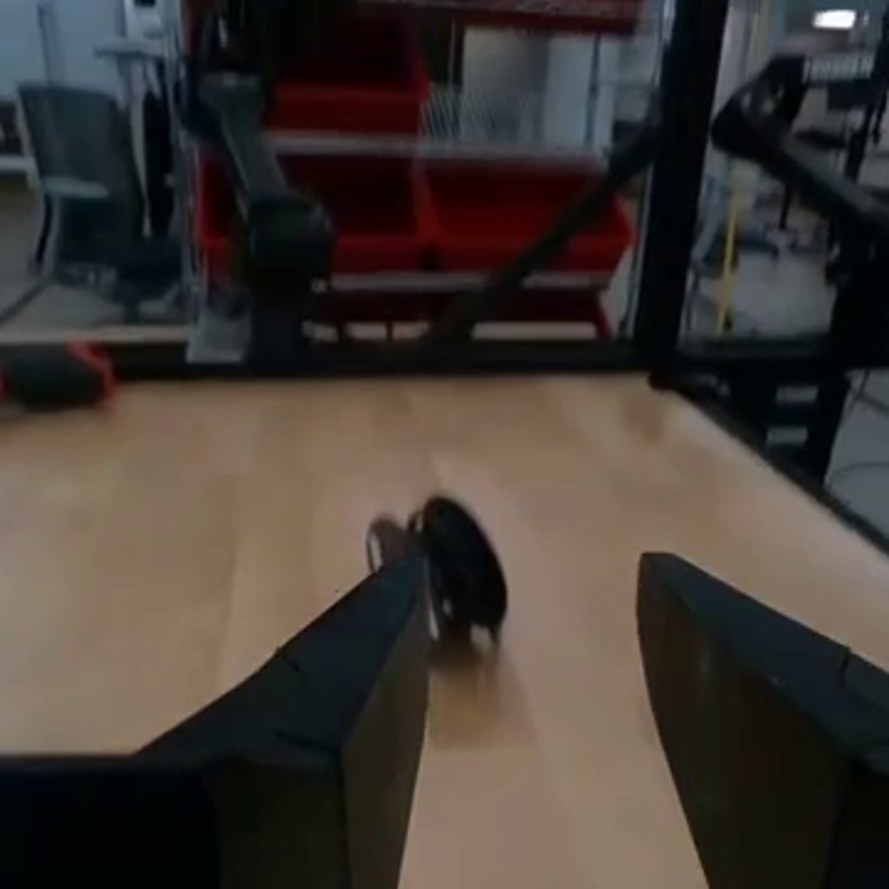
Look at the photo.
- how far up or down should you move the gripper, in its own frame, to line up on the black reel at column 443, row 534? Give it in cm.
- 10.8 cm down
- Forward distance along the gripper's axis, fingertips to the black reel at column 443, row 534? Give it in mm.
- 239 mm
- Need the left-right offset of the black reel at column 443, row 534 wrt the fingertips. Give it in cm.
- 2.0 cm to the left
